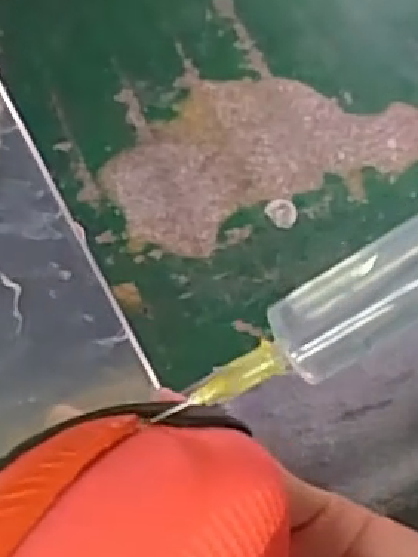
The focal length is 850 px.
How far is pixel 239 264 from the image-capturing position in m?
1.14

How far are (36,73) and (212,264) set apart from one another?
0.41m

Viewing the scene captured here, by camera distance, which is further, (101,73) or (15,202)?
(101,73)

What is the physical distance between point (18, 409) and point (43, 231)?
70mm

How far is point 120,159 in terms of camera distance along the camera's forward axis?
1.23 meters

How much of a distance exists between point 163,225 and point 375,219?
0.29 m

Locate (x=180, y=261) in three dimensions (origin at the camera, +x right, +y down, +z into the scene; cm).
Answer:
(-3.9, -2.3, 114.2)

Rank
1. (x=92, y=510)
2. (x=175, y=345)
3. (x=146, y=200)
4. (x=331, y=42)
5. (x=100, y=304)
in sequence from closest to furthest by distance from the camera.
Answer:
(x=92, y=510) < (x=100, y=304) < (x=175, y=345) < (x=146, y=200) < (x=331, y=42)

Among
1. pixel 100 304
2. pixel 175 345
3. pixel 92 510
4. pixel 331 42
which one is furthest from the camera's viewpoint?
pixel 331 42

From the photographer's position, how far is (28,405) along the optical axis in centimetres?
29.1

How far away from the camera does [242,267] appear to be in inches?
44.81

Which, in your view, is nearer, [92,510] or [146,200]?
[92,510]

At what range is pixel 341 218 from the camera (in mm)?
1176

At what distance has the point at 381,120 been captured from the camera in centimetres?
128.2

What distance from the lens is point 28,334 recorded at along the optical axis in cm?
30.5

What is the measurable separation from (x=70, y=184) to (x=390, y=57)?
55.8 cm

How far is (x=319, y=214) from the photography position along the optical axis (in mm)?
1185

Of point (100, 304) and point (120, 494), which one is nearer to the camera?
point (120, 494)

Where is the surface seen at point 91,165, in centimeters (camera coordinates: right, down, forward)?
(-16.8, -16.2, 121.4)

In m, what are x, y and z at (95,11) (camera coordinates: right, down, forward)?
(-0.180, -0.426, 1.347)

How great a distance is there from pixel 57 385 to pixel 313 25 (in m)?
1.19

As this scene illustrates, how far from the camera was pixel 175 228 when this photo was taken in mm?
1176

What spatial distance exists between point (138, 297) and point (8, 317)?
80.1 centimetres
